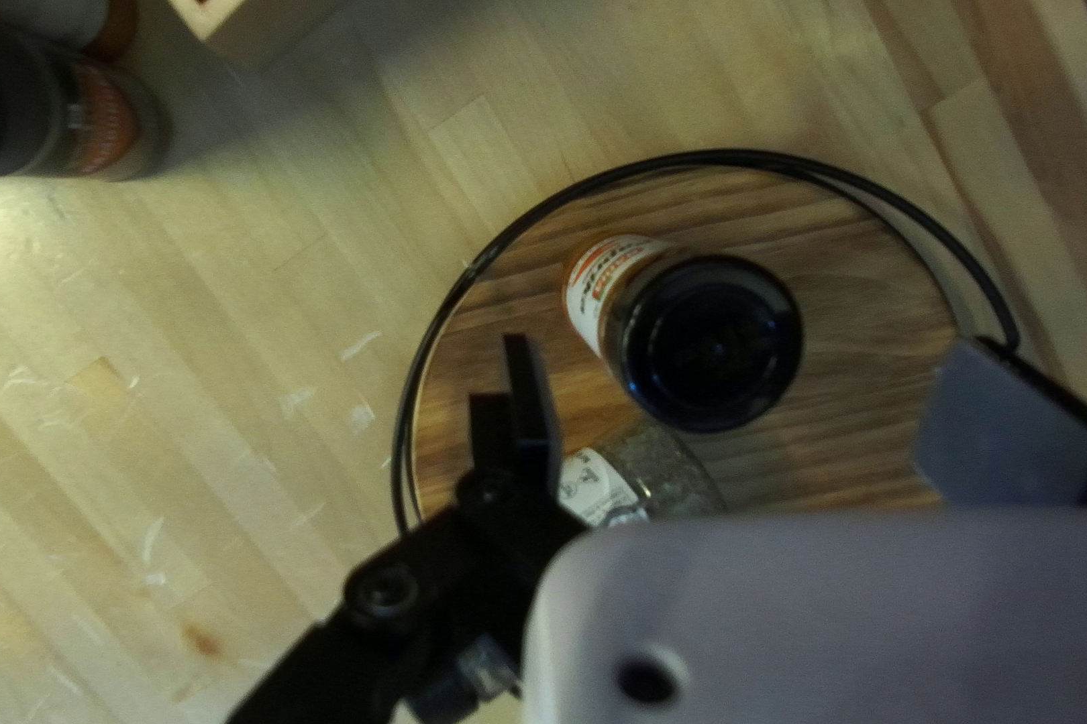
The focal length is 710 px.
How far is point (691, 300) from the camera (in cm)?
16.4
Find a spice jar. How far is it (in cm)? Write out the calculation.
Pixel: (685, 318)
Opposite edges: (657, 418), (698, 256)
Size in pixels = √((698 − 657)² + (418 − 256)²) = 167 px
Real size ≈ 4.0 cm
Distance = focal length × real size / size in pixels = 710 × 4.0 / 167 = 17.0 cm
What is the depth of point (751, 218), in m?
0.27
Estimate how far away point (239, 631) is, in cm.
33.7
